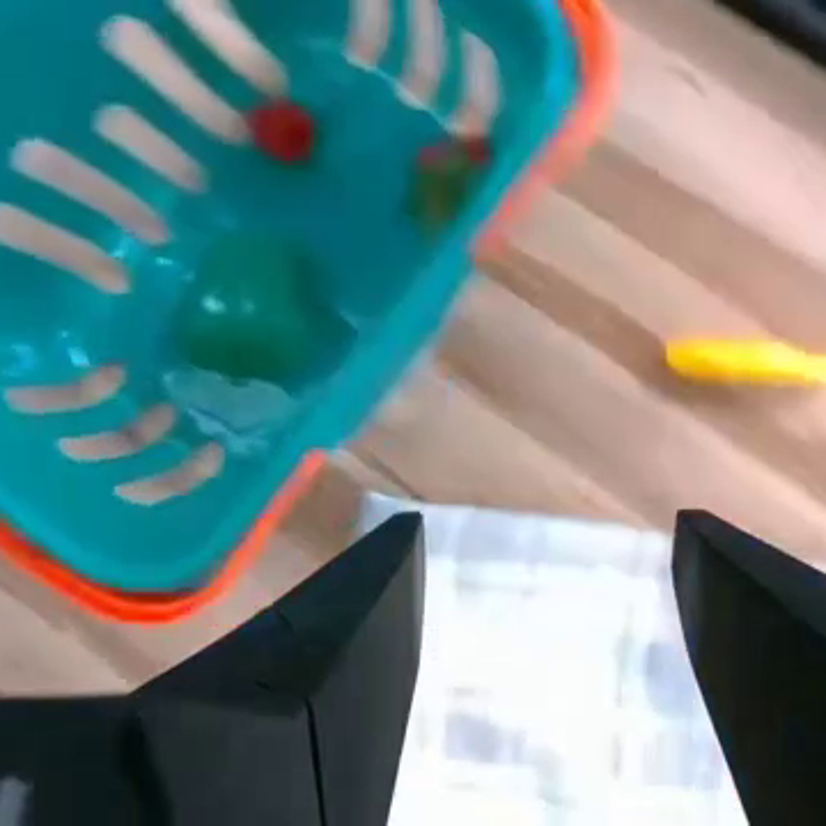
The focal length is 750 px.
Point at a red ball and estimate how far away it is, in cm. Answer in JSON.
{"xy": [285, 129], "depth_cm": 29.4}
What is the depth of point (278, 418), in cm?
30.3
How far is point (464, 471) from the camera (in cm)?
29.8
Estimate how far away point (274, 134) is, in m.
0.294
